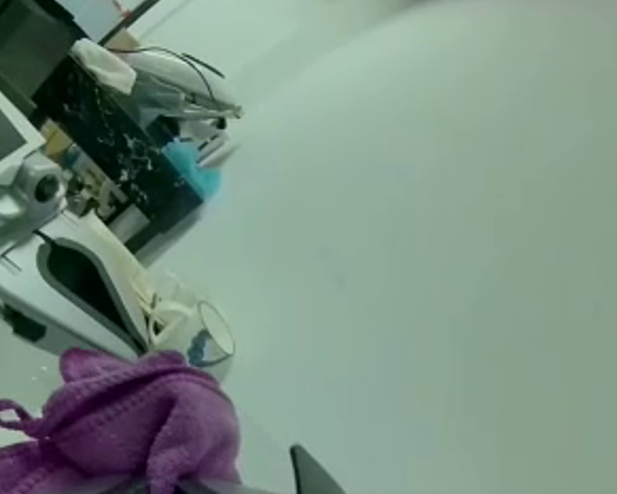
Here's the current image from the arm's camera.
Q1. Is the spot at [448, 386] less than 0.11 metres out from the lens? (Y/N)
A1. N

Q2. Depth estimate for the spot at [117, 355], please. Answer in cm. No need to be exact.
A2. 15 centimetres

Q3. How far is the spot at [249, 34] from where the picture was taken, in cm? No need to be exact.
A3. 173 centimetres

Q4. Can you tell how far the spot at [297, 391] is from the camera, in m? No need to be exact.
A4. 0.31 metres

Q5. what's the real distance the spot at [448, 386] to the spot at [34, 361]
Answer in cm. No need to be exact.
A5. 41 centimetres

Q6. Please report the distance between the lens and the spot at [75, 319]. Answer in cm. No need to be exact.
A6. 13 centimetres

